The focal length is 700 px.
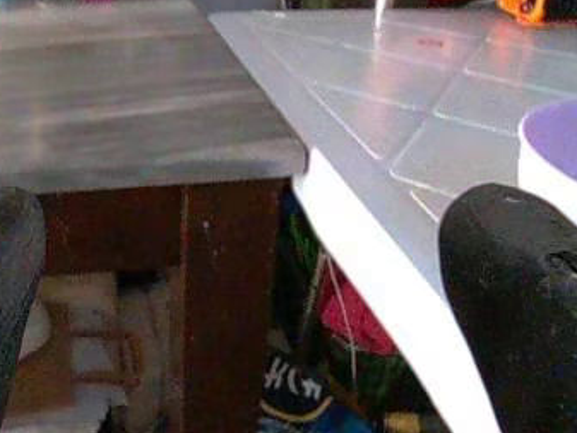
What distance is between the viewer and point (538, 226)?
0.288 feet

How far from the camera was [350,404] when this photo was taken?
906 mm

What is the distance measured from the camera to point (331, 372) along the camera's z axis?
3.193ft

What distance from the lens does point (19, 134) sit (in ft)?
1.251

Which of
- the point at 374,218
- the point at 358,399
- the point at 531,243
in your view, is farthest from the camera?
the point at 358,399

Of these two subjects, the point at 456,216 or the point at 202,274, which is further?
the point at 202,274

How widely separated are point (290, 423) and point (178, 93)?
52.6 cm

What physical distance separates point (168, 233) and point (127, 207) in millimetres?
34

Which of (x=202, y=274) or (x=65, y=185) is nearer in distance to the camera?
(x=65, y=185)

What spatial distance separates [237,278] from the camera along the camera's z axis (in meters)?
0.452

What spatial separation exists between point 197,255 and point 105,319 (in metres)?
0.522

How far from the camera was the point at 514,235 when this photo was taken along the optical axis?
88 mm

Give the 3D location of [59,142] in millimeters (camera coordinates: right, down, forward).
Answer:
(-129, -41, 375)

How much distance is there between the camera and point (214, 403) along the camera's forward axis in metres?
0.510

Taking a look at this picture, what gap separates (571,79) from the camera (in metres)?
0.547

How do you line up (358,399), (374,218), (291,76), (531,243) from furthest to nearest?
1. (358,399)
2. (291,76)
3. (374,218)
4. (531,243)

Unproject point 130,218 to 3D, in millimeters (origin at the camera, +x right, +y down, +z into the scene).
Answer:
(-96, 1, 413)

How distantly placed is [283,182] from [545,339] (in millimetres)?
344

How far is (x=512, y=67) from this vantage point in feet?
1.853

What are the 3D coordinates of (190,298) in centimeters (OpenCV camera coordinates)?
(-6.5, 5.4, 45.3)

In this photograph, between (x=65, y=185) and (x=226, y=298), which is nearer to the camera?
(x=65, y=185)

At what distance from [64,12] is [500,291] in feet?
2.001

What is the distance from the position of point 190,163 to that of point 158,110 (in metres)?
0.068
